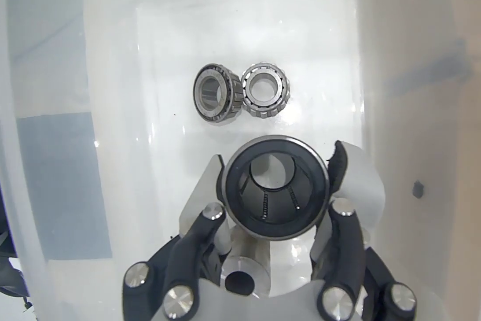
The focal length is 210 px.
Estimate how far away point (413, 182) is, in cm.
11.3
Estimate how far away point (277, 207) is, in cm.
11.0
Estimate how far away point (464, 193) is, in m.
0.082
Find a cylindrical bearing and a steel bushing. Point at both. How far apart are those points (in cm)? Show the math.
Cylindrical bearing: at (217, 89), depth ≈ 14.3 cm
Steel bushing: at (264, 107), depth ≈ 14.8 cm
Difference across the image ≈ 3.4 cm
Depth difference = 14.8 - 14.3 = 0.5 cm
Distance = √(difference across the image² + depth difference²) = √(3.4² + 0.5²) = 3.4 cm
